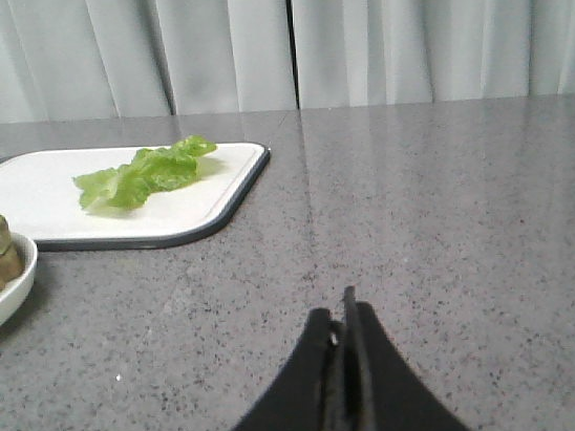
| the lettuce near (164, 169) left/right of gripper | left |
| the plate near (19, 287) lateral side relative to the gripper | left |
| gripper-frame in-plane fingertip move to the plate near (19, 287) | 189mm left; 83mm down |
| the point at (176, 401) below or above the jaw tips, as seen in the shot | below |
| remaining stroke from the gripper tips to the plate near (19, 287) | 172mm |
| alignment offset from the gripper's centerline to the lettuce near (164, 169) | 165mm left; 70mm down |
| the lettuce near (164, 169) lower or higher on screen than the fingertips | higher |
